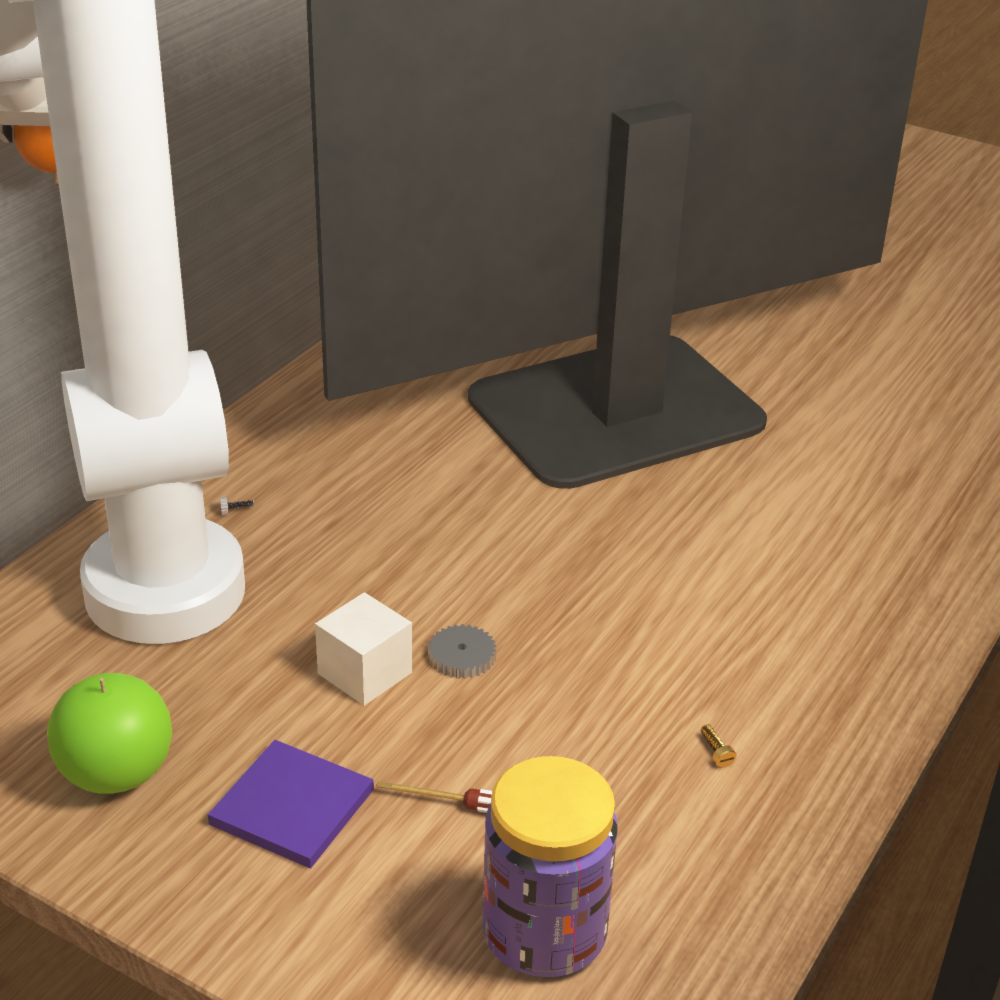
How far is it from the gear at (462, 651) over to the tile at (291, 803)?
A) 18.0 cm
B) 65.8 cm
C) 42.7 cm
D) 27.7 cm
A

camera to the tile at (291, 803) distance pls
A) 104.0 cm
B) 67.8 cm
A

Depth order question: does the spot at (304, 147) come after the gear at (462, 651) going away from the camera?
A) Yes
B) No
A

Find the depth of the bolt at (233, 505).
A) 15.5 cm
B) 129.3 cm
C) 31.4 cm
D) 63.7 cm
B

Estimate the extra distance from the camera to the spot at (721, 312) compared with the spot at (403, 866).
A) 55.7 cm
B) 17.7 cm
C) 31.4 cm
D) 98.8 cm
A

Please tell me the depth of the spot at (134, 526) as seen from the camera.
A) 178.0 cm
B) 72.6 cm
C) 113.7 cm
C

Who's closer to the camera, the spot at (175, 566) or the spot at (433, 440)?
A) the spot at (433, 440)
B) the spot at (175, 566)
B

